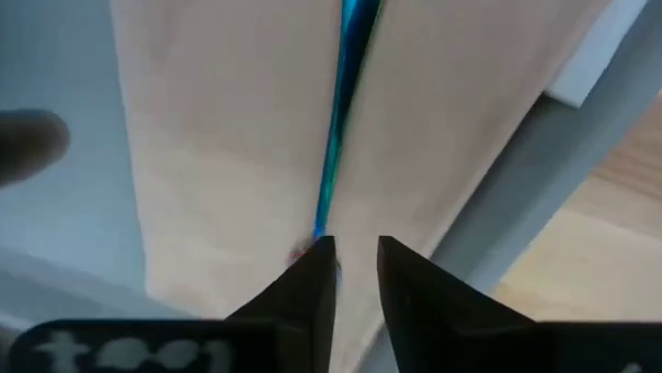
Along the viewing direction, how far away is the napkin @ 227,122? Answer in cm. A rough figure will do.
13 centimetres

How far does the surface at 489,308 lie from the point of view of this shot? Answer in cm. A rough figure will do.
6 centimetres

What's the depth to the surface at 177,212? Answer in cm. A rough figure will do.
17 centimetres

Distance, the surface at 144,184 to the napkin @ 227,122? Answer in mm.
59 millimetres

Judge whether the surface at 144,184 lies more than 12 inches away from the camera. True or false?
false

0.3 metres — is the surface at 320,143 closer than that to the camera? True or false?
true

